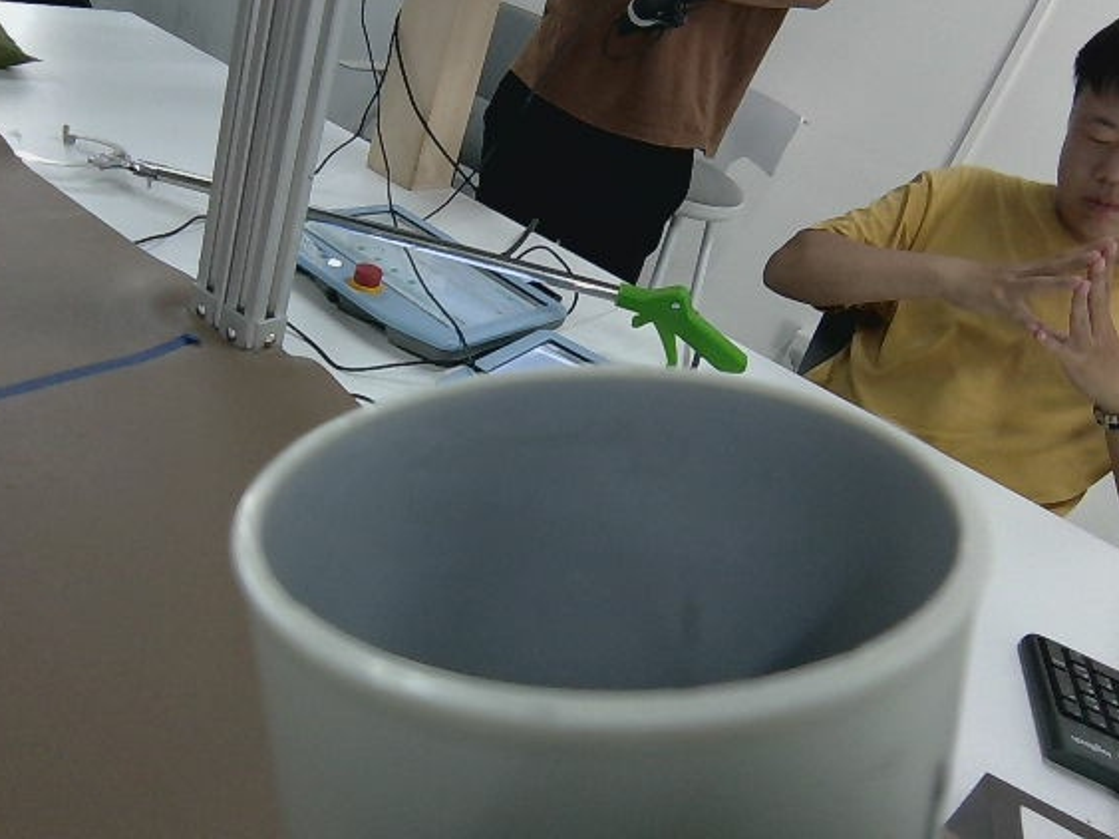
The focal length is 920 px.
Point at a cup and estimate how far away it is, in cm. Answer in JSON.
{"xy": [615, 601], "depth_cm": 14.6}
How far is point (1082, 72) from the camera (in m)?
1.16
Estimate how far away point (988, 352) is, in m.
1.18
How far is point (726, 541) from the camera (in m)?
0.14
